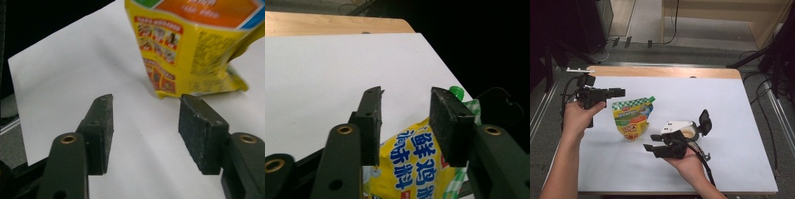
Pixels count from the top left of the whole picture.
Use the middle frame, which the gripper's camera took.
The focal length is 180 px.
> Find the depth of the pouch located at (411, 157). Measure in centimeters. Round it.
17 centimeters.
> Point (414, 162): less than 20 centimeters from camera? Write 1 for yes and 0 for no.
1
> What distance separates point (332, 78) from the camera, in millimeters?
324 millimeters.
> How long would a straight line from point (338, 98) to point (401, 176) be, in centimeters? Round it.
19 centimeters.
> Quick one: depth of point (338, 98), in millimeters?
309 millimeters.
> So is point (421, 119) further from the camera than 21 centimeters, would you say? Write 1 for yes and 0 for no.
1
